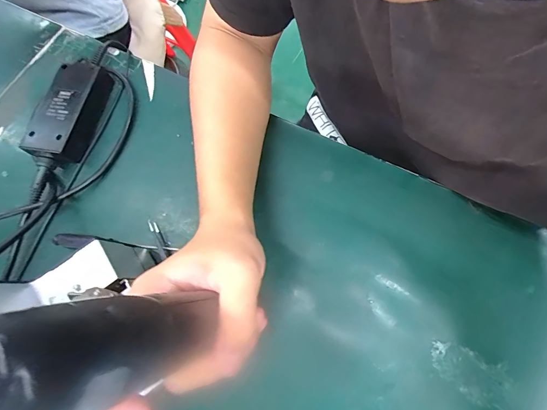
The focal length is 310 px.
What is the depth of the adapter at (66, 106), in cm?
36.4
